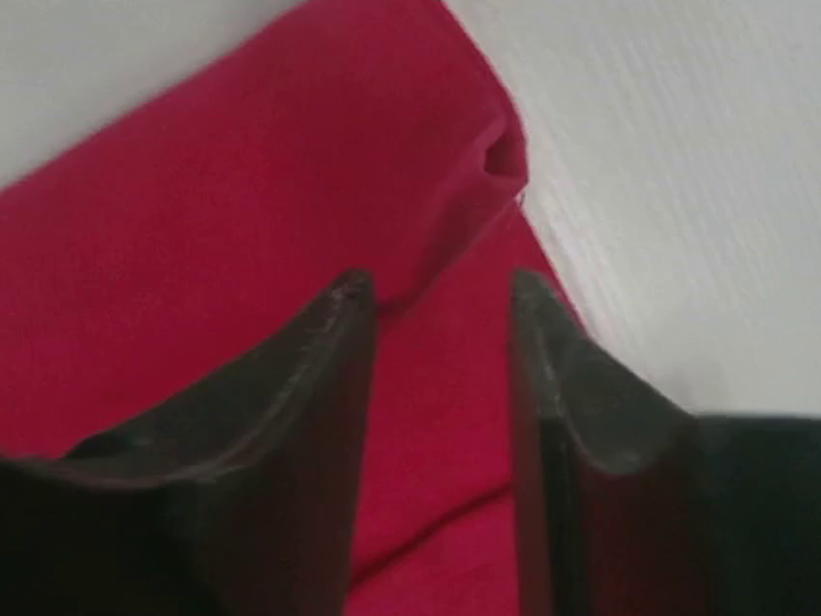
how far to the red cloth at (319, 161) from the fingertips
(Unit: inches) about 2.7 inches
